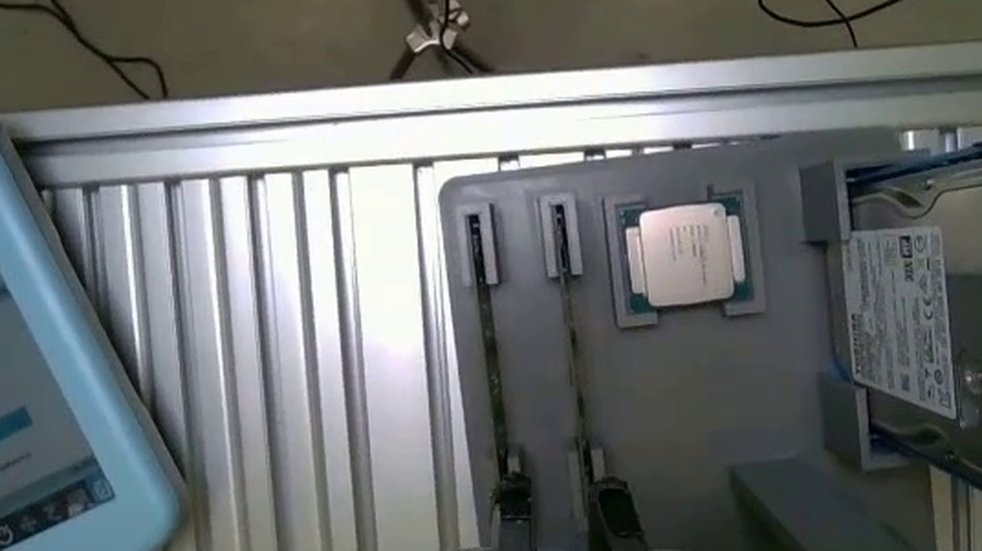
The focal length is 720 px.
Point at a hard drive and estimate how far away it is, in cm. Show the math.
Pixel: (955, 279)
Opposite edges: (954, 162), (962, 475)
Span in pixels = sqrt((962 - 954)**2 + (475 - 162)**2) = 313 px
True span ~ 9.8 cm
Distance = focal length * true span / span in pixels = 720 * 9.8 / 313 = 22.5 cm
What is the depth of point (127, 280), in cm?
33.8
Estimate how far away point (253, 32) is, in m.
1.173
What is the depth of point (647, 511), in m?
0.322
